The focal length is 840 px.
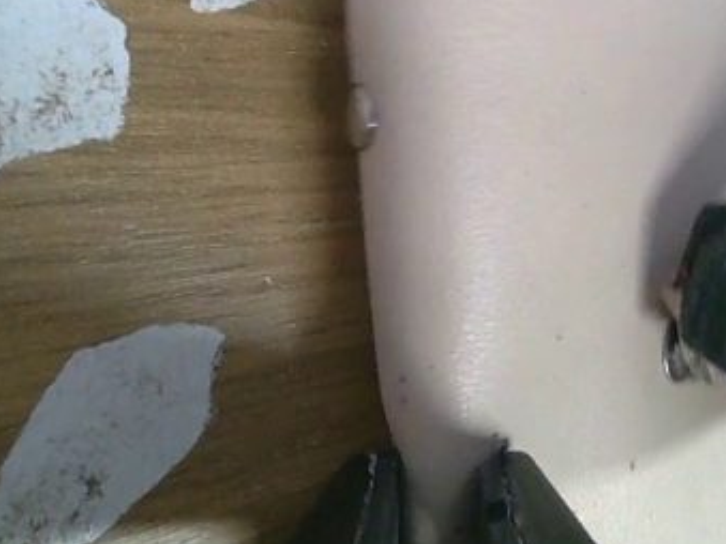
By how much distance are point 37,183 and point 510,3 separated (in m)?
0.048

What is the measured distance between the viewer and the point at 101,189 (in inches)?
3.00

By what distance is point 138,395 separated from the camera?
8.1 centimetres

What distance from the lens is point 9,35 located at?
0.228 feet

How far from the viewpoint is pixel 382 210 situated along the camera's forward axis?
0.086 metres

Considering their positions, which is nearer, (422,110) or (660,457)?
(422,110)

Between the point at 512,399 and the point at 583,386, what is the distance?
12 mm

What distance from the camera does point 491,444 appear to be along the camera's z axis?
95mm

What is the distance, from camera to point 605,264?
0.100 metres

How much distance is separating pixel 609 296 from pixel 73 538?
64 mm

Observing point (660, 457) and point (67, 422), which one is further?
point (660, 457)

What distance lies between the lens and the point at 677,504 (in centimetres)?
12.4

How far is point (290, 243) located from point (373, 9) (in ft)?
0.084

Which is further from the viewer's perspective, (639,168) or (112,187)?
(639,168)

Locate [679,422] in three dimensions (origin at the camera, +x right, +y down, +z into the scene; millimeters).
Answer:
(45, 22, 119)

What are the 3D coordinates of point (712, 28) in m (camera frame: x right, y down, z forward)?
(0.047, -0.032, 0.106)

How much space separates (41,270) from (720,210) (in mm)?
78

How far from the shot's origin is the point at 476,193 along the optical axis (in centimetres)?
8.6

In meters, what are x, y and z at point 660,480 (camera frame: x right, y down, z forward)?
(0.042, 0.030, 0.119)

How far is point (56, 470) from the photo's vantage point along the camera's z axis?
0.077m
